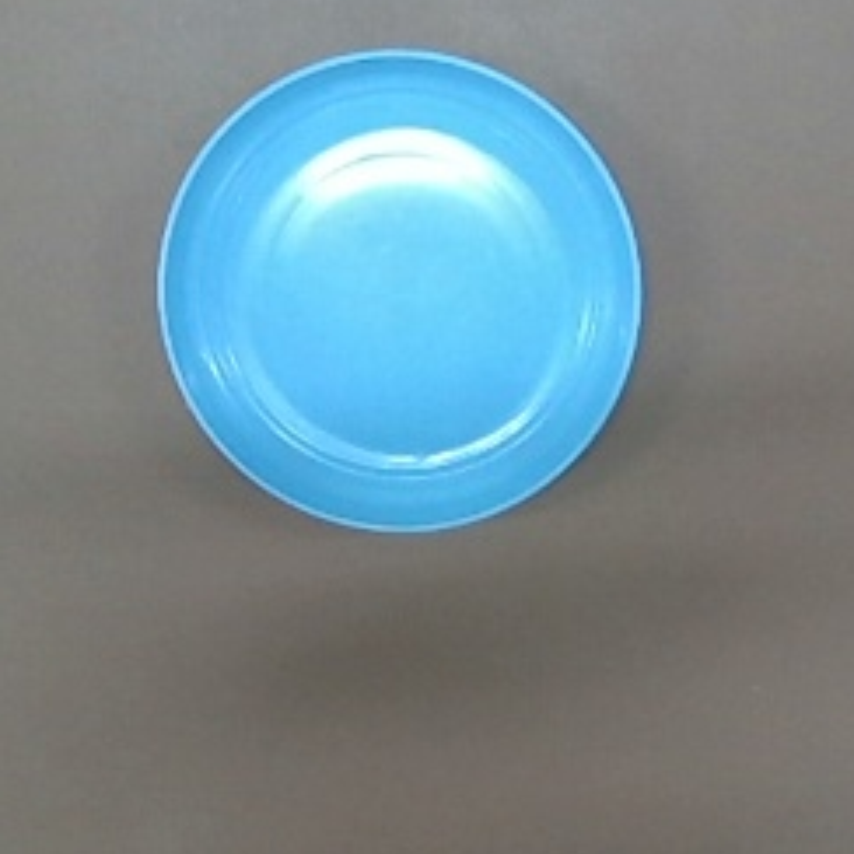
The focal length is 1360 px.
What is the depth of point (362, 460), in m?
0.585
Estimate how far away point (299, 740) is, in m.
0.622
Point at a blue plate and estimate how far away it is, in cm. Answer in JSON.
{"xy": [397, 260], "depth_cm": 57.1}
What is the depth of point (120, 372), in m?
0.584
